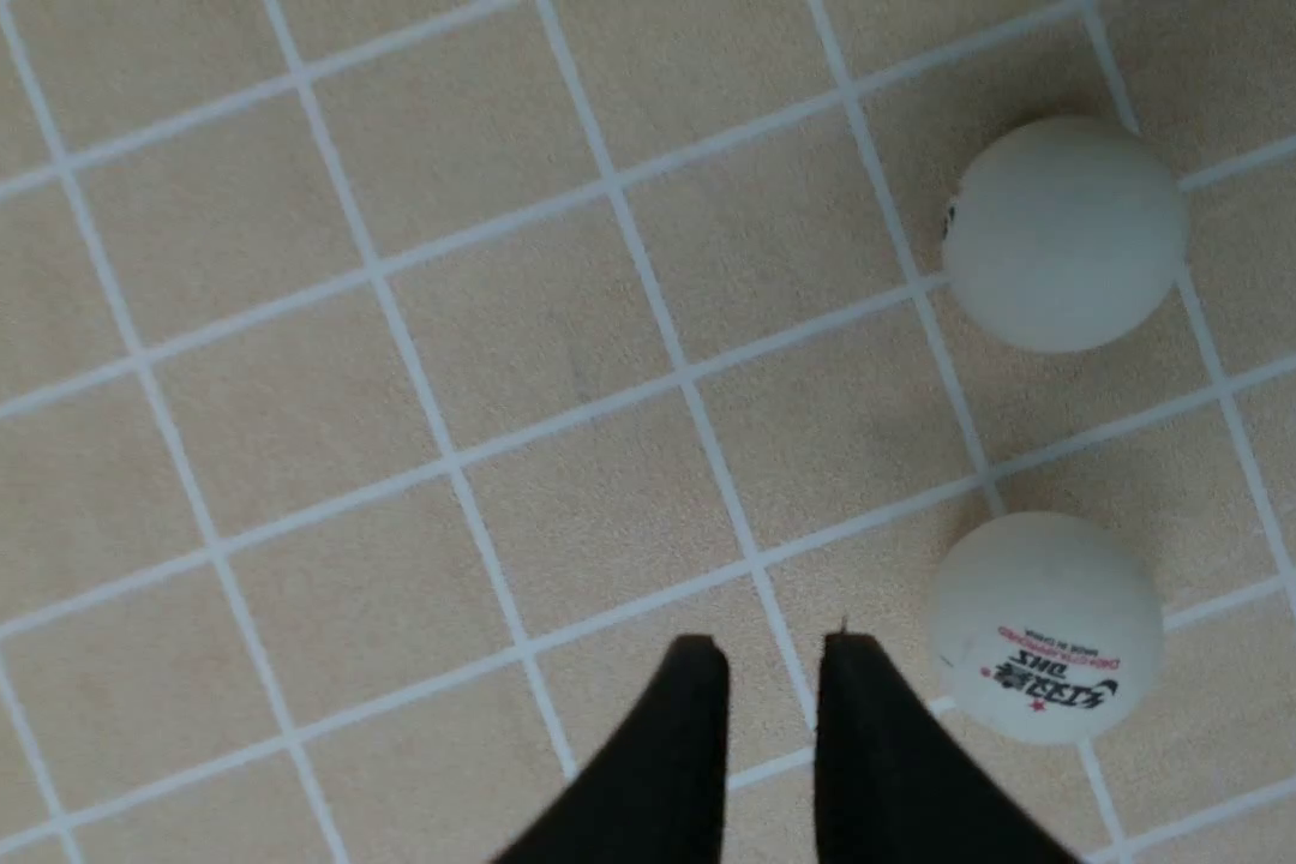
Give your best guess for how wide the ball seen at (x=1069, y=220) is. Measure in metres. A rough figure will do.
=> 0.04 metres
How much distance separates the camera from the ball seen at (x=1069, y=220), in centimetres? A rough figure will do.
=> 17 centimetres
